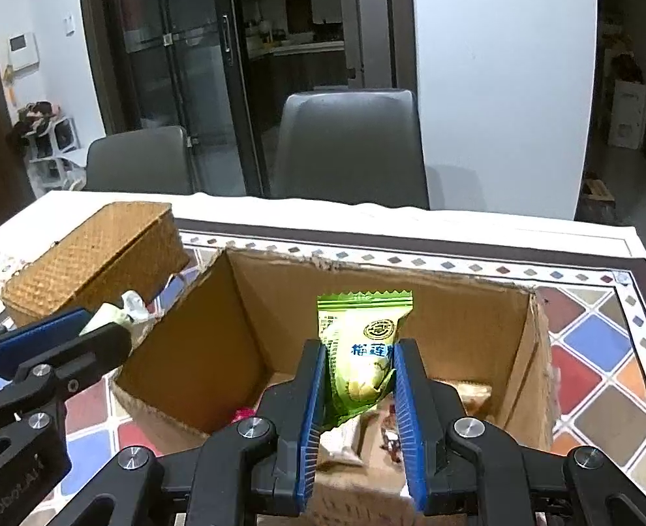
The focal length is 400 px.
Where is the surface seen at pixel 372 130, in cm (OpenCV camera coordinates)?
(12.4, -34.1, 99.3)

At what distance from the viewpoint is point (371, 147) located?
100.2 cm

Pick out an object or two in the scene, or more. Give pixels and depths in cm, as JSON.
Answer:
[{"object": "green packet", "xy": [363, 349], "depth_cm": 11.8}]

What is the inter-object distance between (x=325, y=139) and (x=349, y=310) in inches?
37.91

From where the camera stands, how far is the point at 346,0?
133.4 cm

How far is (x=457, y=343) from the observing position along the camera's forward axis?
0.27m

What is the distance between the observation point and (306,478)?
74mm

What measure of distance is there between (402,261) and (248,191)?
142.6 centimetres

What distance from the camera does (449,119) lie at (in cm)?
124.0

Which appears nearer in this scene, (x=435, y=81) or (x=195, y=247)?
(x=195, y=247)

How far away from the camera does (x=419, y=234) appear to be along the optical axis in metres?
0.58

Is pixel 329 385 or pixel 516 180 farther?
pixel 516 180

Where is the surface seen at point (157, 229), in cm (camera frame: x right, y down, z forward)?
(-22.7, -4.4, 51.8)

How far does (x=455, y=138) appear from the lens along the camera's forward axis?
4.171 ft

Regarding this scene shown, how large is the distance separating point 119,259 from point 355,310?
41.7 cm

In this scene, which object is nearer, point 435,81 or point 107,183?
point 107,183

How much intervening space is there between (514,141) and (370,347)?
52.14 inches

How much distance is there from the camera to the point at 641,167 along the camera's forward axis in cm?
230.8
